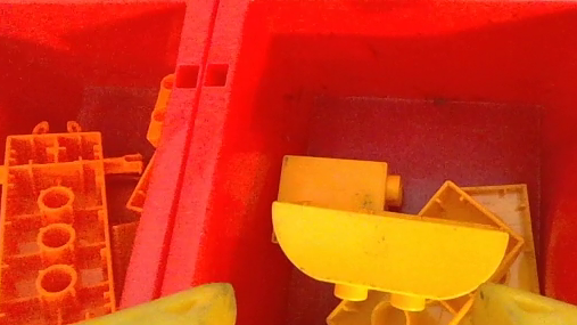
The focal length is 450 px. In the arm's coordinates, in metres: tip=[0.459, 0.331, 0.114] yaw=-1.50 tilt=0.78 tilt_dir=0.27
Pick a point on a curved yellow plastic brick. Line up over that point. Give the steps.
Curved yellow plastic brick: at (382, 250)
Where the gripper would land: (373, 299)
Gap right in the image ~ 0.003 m
Gap up in the image ~ 0.013 m
Image right, in the arm's axes = (cos(yaw), sin(yaw)) = (cos(-1.50), sin(-1.50)) = (0.071, -0.997)
Image up, in the arm's axes = (-sin(yaw), cos(yaw)) = (0.997, 0.071)
Move = gap right * image right + gap up * image up = 0.003 * (0.071, -0.997) + 0.013 * (0.997, 0.071) = (0.013, -0.002) m
Goal = tip + move = (0.459, 0.331) + (0.013, -0.002) = (0.472, 0.329) m
Length of the move = sqrt(0.013**2 + (-0.002)**2) = 0.013 m
Lined up to begin with (within 0.02 m)? 0.013 < 0.02, so yes
